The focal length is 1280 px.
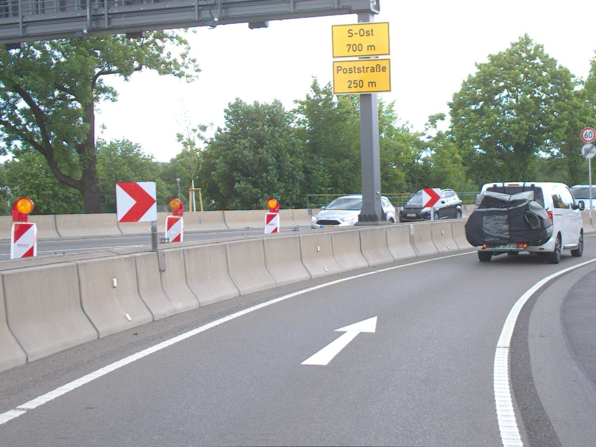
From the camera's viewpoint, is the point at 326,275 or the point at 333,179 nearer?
the point at 326,275

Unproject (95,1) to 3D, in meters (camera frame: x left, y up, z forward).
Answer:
(5.41, 5.88, 34.04)

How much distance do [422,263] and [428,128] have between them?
4519cm

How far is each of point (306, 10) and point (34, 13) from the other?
24.7 ft

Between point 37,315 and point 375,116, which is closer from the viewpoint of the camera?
point 37,315

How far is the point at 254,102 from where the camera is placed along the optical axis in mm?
64850

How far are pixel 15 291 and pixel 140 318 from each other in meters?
3.13

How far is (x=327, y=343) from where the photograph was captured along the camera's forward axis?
13720 mm

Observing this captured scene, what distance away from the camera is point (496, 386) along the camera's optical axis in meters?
10.9

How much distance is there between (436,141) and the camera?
260ft

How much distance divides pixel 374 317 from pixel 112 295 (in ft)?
13.2

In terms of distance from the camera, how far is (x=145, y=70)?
49.2 m

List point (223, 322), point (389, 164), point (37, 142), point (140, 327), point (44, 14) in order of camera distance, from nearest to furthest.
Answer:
point (140, 327), point (223, 322), point (44, 14), point (37, 142), point (389, 164)

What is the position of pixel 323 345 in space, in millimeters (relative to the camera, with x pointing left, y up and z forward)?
(-266, -1287, 13506)

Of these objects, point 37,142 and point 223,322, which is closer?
point 223,322

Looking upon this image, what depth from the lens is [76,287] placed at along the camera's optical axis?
13.0 meters

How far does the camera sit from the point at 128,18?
106 feet

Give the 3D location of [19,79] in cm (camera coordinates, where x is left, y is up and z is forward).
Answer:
(1026, 528, 4720)

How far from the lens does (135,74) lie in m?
49.2

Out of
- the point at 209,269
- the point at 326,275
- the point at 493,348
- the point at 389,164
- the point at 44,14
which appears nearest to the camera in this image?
the point at 493,348

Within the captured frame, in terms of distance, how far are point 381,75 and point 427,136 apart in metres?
49.3

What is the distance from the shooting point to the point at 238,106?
6549 centimetres

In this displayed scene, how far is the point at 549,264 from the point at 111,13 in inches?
495
